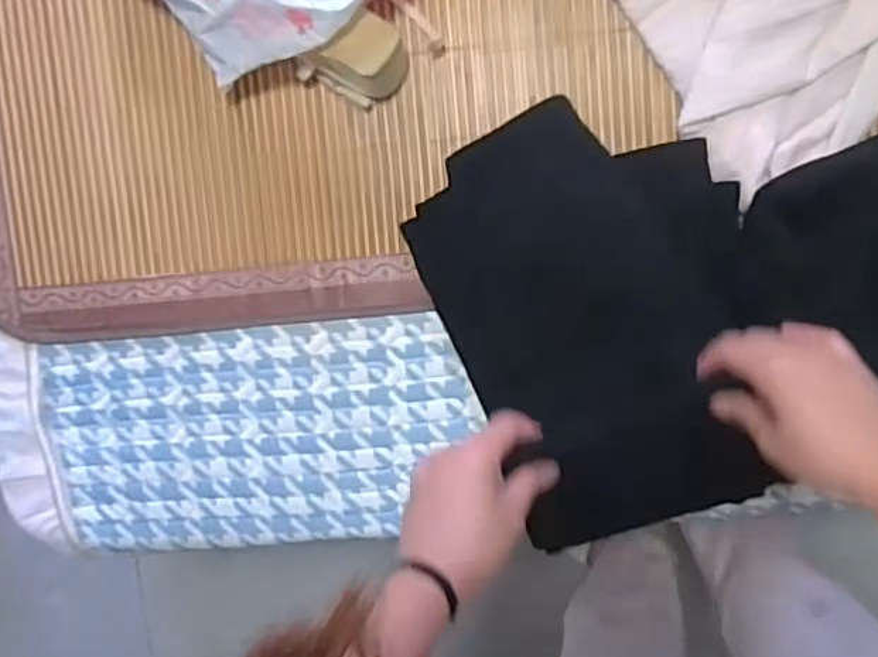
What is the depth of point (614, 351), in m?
0.62
